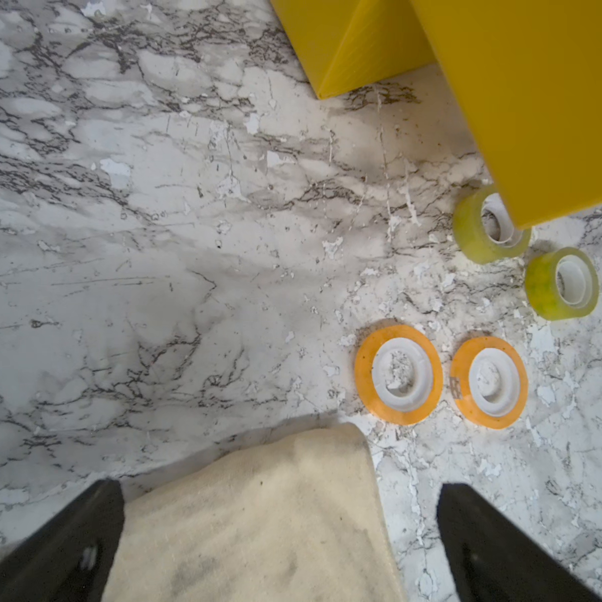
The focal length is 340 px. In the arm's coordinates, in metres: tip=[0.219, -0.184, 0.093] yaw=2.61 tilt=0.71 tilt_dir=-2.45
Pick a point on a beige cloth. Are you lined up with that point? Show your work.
Beige cloth: at (270, 528)
Where the gripper would land, going straight down: (232, 443)
Offset right in the picture ≈ 0.019 m
Offset up in the picture ≈ -0.038 m
Picture right, in the arm's axes = (cos(yaw), sin(yaw)) = (cos(2.61), sin(2.61)) = (-0.862, 0.507)
Picture up, in the arm's axes = (-sin(yaw), cos(yaw)) = (-0.507, -0.862)
Move = offset right × picture right + offset up × picture up = 0.019 × (-0.862, 0.507) + (-0.038) × (-0.507, -0.862) = (0.003, 0.042) m
New position = tip + move = (0.219, -0.184) + (0.003, 0.042) = (0.222, -0.142) m
Distance to move = √(0.003² + 0.042²) = 0.042 m
Lined up (within 0.02 m)? 0.042 ≥ 0.02, so no
